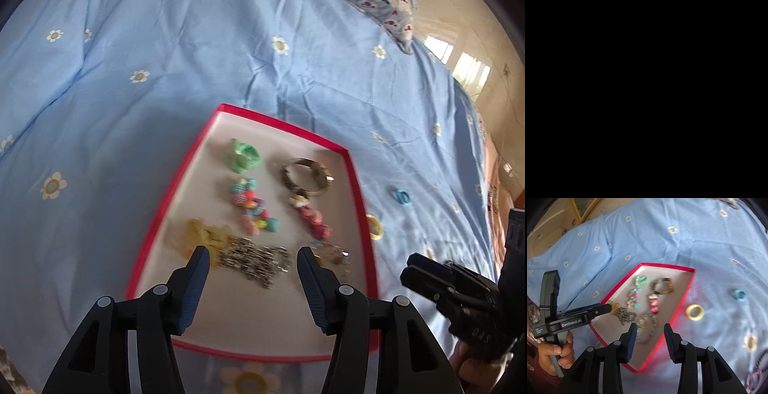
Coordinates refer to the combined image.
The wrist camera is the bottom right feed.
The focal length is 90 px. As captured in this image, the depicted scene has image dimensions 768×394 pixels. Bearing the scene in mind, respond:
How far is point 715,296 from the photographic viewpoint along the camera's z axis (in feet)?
0.601

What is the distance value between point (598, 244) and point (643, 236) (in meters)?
0.437

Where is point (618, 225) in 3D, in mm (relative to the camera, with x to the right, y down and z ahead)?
(-227, -565, 484)

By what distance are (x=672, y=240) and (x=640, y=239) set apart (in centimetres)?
20.8

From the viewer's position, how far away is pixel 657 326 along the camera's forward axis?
182 mm

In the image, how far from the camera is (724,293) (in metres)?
0.178

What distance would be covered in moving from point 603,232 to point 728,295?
934 millimetres

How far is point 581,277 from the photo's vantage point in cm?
51.4

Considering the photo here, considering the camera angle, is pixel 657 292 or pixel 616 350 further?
pixel 657 292

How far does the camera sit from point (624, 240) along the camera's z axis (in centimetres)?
53.6

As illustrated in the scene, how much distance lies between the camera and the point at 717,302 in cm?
17.1

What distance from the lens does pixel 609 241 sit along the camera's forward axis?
2.020 feet

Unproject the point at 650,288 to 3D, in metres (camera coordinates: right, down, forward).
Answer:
(0.004, -0.038, 0.268)

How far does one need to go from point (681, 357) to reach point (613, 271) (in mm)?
553

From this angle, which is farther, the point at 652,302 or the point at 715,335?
the point at 652,302

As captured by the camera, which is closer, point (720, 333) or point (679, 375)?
point (679, 375)

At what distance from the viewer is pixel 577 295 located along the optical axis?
0.498 metres
